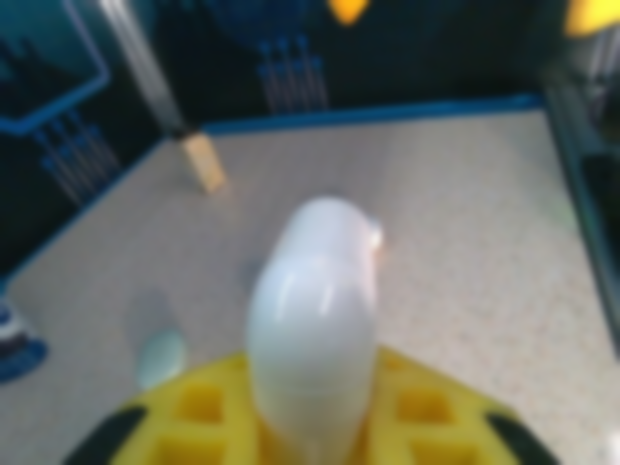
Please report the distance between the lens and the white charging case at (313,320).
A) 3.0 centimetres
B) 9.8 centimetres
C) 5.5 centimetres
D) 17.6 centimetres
C) 5.5 centimetres
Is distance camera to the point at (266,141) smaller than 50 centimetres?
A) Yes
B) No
B) No
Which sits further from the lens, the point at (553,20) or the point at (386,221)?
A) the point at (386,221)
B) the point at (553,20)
B) the point at (553,20)
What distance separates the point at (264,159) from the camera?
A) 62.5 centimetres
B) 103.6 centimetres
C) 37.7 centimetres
A) 62.5 centimetres
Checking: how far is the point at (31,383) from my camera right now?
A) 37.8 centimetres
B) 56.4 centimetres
A) 37.8 centimetres
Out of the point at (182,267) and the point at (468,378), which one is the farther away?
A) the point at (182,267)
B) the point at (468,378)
A) the point at (182,267)
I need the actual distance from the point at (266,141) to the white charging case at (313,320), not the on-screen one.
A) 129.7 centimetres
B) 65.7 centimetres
B) 65.7 centimetres
